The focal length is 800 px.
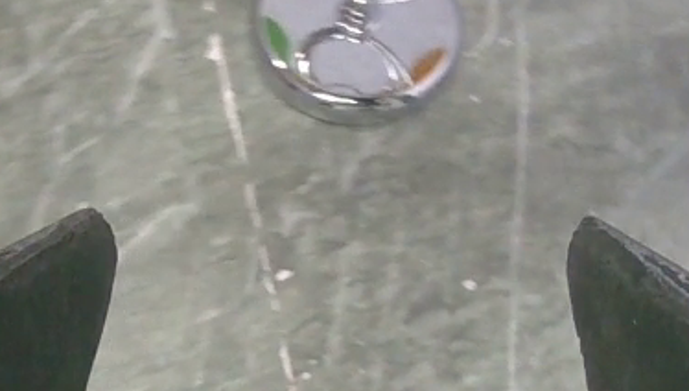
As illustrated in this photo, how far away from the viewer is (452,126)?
528 millimetres

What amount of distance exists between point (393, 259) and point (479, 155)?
3.67 inches

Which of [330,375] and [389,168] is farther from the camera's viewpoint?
[389,168]

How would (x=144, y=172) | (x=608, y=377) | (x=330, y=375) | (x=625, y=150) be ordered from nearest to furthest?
1. (x=608, y=377)
2. (x=330, y=375)
3. (x=144, y=172)
4. (x=625, y=150)

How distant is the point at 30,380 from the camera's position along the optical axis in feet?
0.384

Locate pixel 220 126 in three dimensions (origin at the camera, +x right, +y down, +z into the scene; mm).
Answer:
(-79, -45, 514)

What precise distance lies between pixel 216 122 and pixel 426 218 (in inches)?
5.82

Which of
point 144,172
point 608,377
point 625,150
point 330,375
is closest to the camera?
point 608,377

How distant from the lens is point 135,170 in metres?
0.497

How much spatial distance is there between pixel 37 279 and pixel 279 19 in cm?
42.8

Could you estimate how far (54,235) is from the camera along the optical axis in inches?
5.13

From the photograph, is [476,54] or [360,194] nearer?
[360,194]

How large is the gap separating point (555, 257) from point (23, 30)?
0.378 m

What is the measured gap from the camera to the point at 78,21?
21.12 inches

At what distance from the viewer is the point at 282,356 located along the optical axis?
0.460 metres

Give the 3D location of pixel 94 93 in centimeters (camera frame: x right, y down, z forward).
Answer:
(-16.1, -6.7, 51.6)

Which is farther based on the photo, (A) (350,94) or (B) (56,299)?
(A) (350,94)

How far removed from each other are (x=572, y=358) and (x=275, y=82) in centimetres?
25.2

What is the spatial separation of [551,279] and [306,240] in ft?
0.499

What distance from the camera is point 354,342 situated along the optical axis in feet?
1.529

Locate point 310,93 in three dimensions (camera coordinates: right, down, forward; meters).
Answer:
(-0.021, -0.066, 0.510)

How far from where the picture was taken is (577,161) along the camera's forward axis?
52.4 centimetres

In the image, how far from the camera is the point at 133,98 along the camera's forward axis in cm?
51.6
